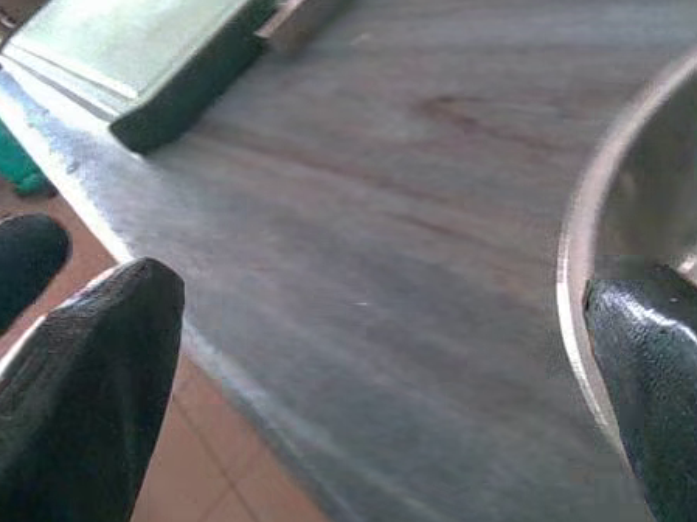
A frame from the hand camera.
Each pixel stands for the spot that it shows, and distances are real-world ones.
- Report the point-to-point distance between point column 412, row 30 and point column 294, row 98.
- 55 mm
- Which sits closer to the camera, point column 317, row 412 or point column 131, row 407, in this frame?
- Point column 131, row 407
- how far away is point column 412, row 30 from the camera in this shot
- 246 mm
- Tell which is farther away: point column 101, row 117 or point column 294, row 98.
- Point column 101, row 117
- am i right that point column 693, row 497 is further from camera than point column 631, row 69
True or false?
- False
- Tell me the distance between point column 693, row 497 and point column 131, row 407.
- 67 mm
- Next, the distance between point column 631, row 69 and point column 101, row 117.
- 238 mm
